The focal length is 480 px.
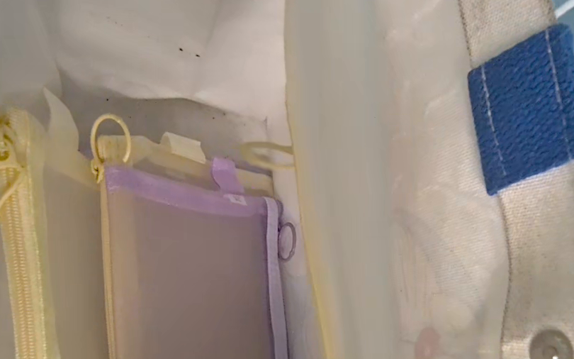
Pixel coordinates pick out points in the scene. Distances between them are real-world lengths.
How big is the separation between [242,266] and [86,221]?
8.7cm

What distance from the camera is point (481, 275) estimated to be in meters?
0.146

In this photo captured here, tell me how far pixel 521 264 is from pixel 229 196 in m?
0.178

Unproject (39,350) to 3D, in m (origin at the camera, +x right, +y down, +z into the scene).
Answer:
(-0.084, 0.057, 0.185)

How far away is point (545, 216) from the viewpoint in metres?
0.132

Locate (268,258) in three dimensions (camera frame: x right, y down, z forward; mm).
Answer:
(-9, 47, 301)

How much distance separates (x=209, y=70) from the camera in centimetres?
25.0

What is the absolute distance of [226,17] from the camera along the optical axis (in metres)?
0.213

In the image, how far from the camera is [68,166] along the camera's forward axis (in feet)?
0.727

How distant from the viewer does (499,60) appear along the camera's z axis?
144mm

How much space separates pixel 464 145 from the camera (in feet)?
0.505

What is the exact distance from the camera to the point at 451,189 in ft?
0.512

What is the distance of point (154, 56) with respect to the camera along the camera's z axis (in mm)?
239

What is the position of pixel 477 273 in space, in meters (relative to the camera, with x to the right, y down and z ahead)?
(0.063, 0.029, 0.148)
